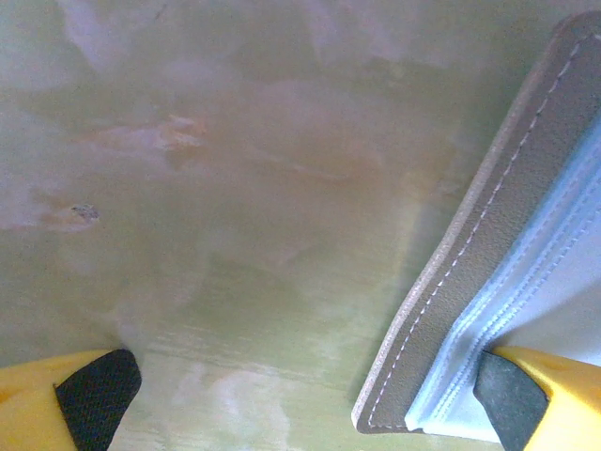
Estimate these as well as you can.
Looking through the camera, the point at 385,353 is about 0.093 m away.
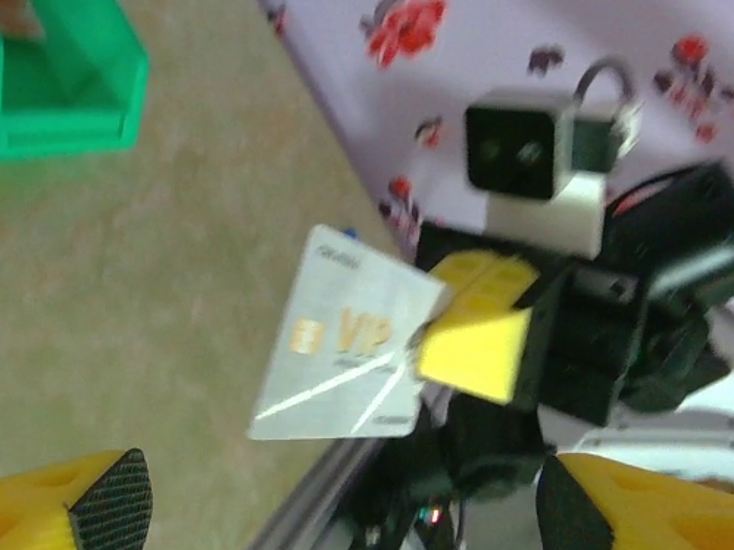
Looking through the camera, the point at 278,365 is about 0.139 m away.
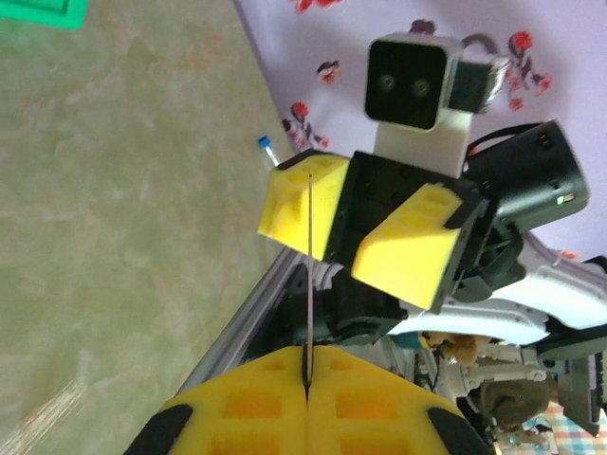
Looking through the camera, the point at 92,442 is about 0.240 m away.
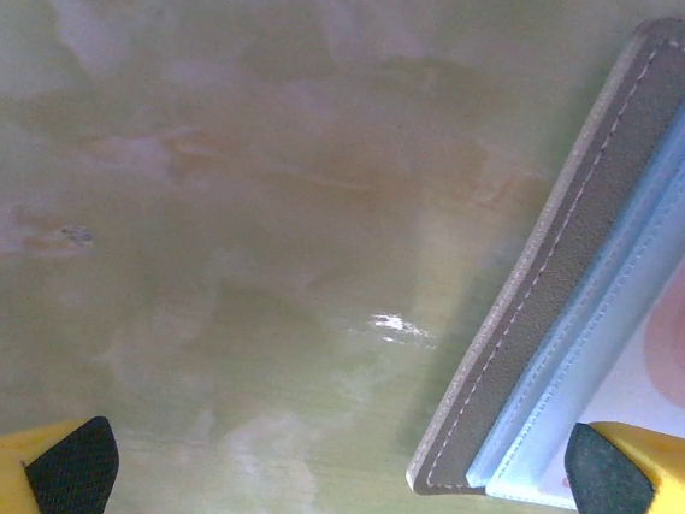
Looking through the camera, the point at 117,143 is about 0.077 m away.
